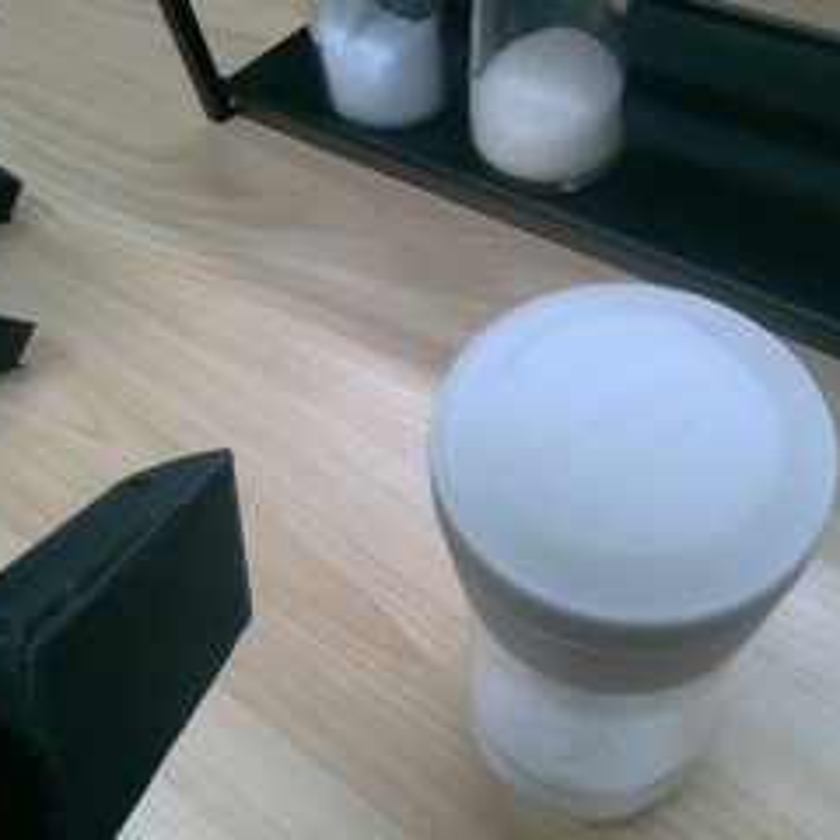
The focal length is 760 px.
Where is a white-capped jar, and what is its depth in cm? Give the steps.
Location: (635, 526)
Endpoints: (429, 442), (761, 624)
Size in the image = sqrt((761 - 429)^2 + (624 - 442)^2) = 379 px
Actual size: about 4.9 cm
Depth = focal length * actual size / size in the image = 760 * 4.9 / 379 = 9.8 cm
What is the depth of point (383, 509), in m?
0.247
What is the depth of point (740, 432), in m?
0.102
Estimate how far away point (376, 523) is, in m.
0.244
